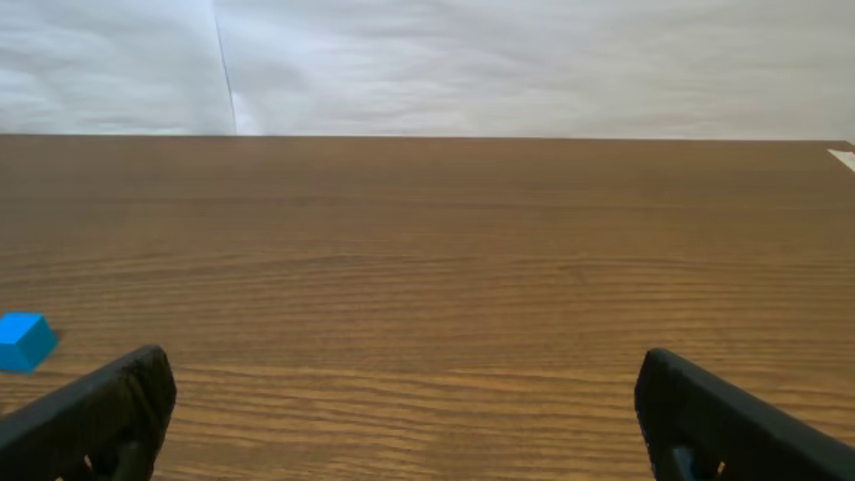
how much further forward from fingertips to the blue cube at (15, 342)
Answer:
Roughly 150 mm ahead of the tips.
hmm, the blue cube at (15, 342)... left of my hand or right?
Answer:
Easy: left.
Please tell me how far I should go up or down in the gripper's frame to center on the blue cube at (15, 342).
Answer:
Move 133 mm down.
